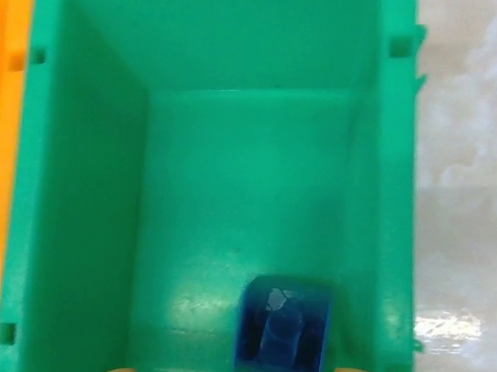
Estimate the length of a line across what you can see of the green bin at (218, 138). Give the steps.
True span ≈ 11.9 cm
Edge pixels: (10, 224), (411, 236)
Span in pixels = √((411 - 10)² + (236 - 224)²) = 401 px
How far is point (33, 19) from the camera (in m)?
0.131
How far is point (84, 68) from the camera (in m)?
0.149
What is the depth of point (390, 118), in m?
0.109
